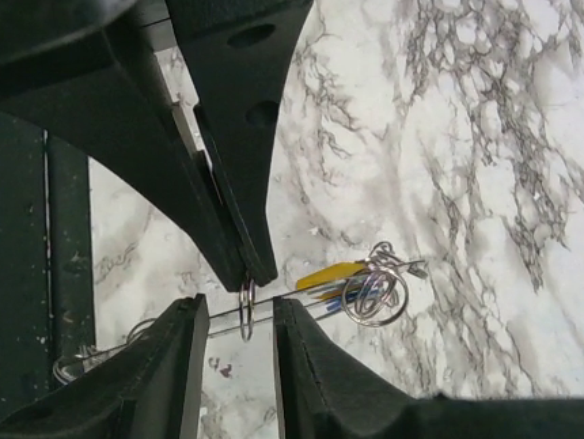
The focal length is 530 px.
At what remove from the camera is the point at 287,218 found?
43.7 cm

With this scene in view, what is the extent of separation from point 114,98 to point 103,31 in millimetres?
14

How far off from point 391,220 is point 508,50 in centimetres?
22.9

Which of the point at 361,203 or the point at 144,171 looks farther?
the point at 361,203

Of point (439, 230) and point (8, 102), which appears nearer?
point (8, 102)

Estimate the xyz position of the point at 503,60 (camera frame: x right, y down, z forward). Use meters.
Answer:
(0.207, -0.156, 0.542)

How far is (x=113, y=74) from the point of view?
8.6 cm

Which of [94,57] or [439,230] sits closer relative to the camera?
[94,57]

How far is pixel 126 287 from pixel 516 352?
0.330 m

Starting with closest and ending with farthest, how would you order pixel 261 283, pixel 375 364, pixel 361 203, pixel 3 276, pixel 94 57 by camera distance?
pixel 94 57 → pixel 261 283 → pixel 3 276 → pixel 375 364 → pixel 361 203

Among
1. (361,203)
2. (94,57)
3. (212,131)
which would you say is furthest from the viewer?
(361,203)

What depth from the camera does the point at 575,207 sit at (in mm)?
519

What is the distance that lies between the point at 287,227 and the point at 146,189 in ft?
1.018

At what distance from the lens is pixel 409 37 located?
519 mm

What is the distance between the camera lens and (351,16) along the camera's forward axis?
50.7cm

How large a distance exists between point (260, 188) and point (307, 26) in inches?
15.38

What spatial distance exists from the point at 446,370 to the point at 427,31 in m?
0.316

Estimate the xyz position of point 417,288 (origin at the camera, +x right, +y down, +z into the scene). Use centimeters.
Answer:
(10.5, 5.8, 45.2)

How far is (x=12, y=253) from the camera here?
1.226 feet

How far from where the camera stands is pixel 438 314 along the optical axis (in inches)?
17.76

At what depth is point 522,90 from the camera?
53.9cm

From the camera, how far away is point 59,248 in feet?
1.266

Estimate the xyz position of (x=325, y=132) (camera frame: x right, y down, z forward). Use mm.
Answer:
(28, -75, 467)
